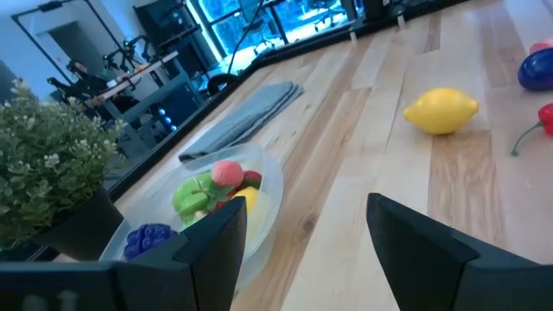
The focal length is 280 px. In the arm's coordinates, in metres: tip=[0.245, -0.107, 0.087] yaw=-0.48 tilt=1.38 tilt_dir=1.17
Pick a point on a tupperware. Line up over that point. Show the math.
Tupperware: pixel (269, 194)
Going straight down, the gripper lands: below the image
Gap right in the image ≈ -0.051 m
Gap up in the image ≈ 0.112 m
Image right, in the arm's axes = (cos(yaw), sin(yaw)) = (cos(-0.48), sin(-0.48)) = (0.887, -0.462)
Image up, in the arm's axes = (-sin(yaw), cos(yaw)) = (0.462, 0.887)
Move = gap right · image right + gap up · image up = -0.051 · (0.887, -0.462) + 0.112 · (0.462, 0.887) = (0.007, 0.123) m
Target = tip + move = (0.245, -0.107) + (0.007, 0.123) = (0.252, 0.016) m
Length of the move = √(0.007² + 0.123²) = 0.123 m
Lined up before moving (within 0.02 m)? 0.123 ≥ 0.02, so no
